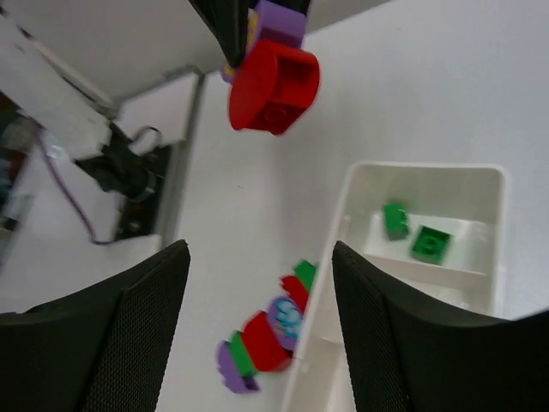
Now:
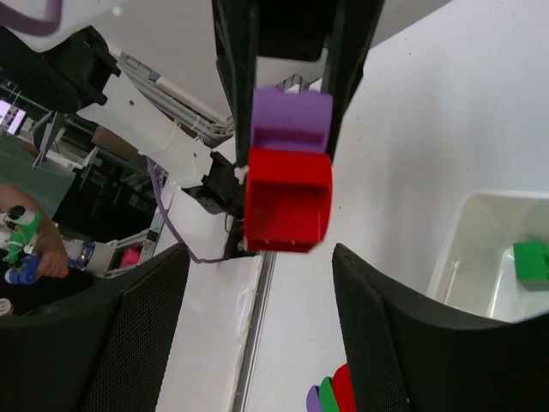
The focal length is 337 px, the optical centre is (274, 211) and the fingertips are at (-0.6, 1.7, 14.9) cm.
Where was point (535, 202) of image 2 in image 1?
[401, 170]
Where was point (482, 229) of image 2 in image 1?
[361, 195]
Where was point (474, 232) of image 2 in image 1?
[355, 197]
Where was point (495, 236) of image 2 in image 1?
[369, 200]
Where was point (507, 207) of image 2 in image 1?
[380, 175]
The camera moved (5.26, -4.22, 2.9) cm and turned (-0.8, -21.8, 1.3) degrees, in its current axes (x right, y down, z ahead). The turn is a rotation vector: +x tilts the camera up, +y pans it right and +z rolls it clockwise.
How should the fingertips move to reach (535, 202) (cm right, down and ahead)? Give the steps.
Match in image 1: (401, 170)
Lens distortion: small
Without the rotation = (401, 170) rotated by (0.8, 21.8, -1.3) degrees = (581, 148)
Shift in y = 148 − 202 = -54 px
Pixels from centre = 148 − 211 = -63 px
Depth = (focal length × move down − pixels from centre × move ahead) ÷ shift = (337 × (-4.22) − (-63) × 2.9) ÷ (-54) = (-1422.14 − (-182.7)) ÷ (-54) = -1239.44 ÷ (-54) = 23.0 cm
Right of the camera ≈ 18.1 cm
Down from the camera ≈ -0.6 cm
Offset = (right, down, depth) − fingertips = (18.1, -0.6, 23.0) − (-0.6, 1.7, 14.9) = (18.7, -2.3, 8.1) cm
Would closing now pinch that exact spot? no
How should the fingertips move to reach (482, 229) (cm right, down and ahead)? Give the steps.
Match in image 1: (361, 195)
Lens distortion: small
Without the rotation = (361, 195) rotated by (0.8, 21.8, -1.3) degrees = (521, 182)
Shift in y = 182 − 229 = -47 px
Pixels from centre = 182 − 211 = -29 px
Depth = (focal length × move down − pixels from centre × move ahead) ÷ shift = (337 × (-4.22) − (-29) × 2.9) ÷ (-47) = (-1422.14 − (-84.1)) ÷ (-47) = -1338.04 ÷ (-47) = 28.5 cm
Right of the camera ≈ 17.8 cm
Down from the camera ≈ 1.6 cm
Offset = (right, down, depth) − fingertips = (17.8, 1.6, 28.5) − (-0.6, 1.7, 14.9) = (18.4, -0.1, 13.6) cm
Would closing now pinch that exact spot? no
